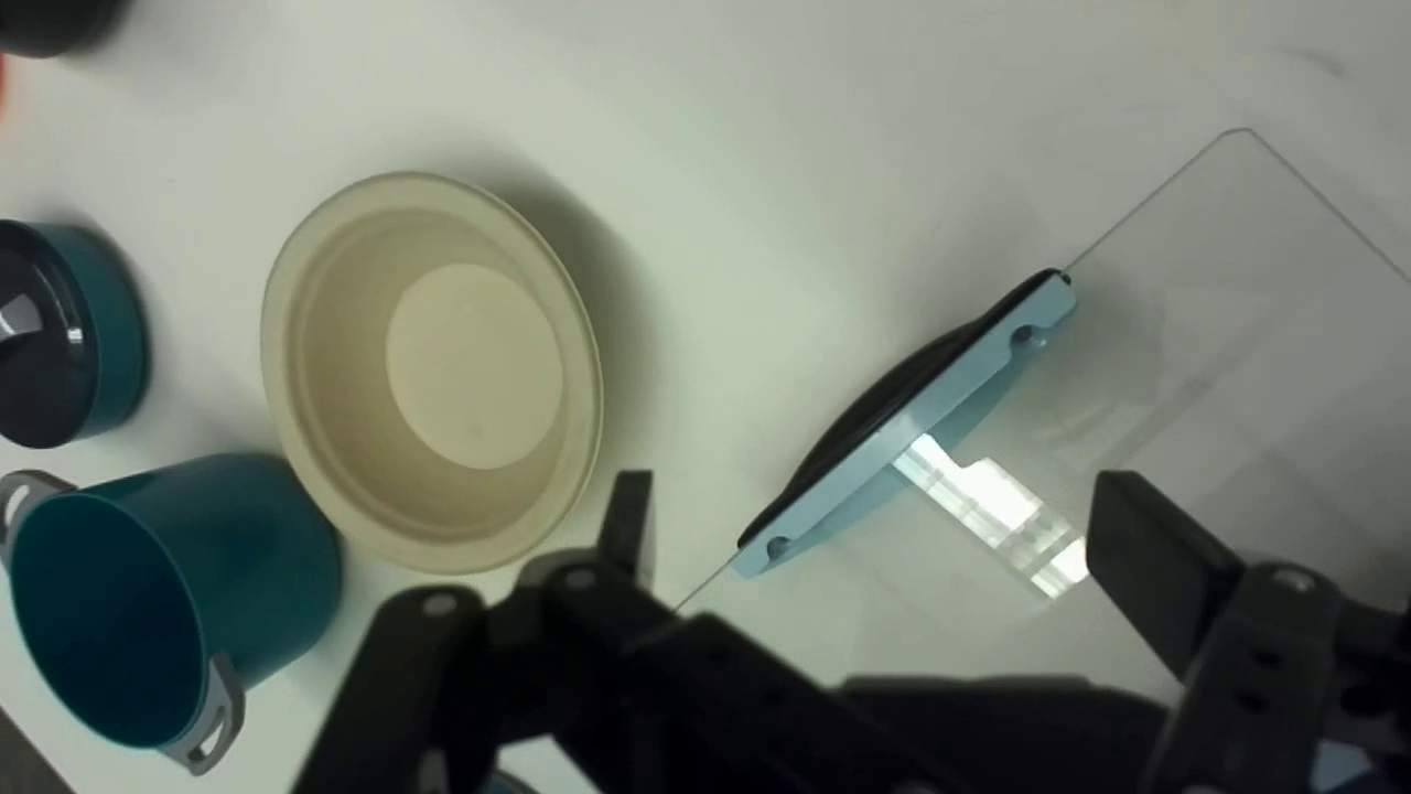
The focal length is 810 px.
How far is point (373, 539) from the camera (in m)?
0.335
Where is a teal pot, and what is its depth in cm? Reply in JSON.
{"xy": [167, 608], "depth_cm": 40.8}
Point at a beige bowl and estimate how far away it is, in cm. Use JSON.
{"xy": [435, 376], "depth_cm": 35.6}
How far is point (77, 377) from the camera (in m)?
0.393
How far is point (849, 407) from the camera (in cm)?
29.7
